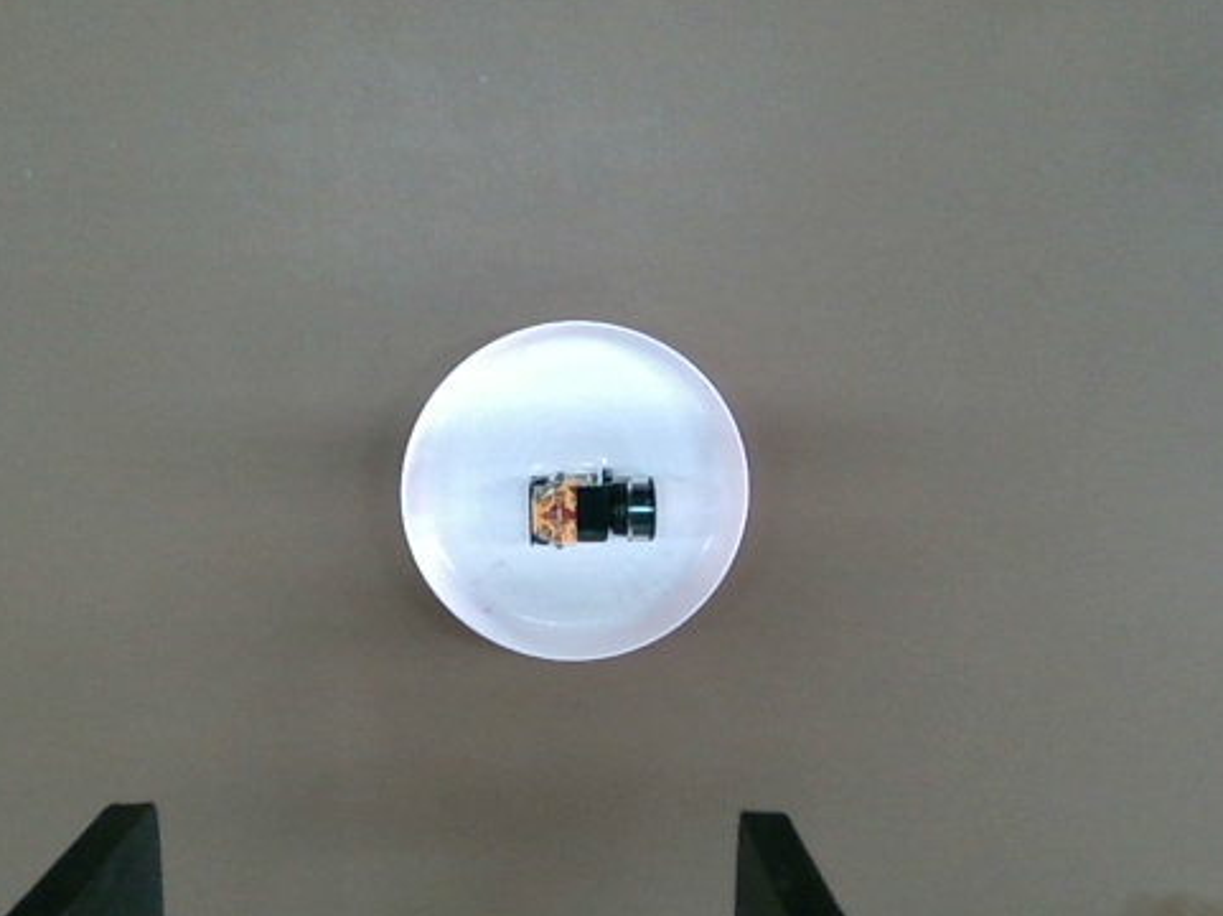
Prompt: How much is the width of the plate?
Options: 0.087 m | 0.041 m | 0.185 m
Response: 0.185 m

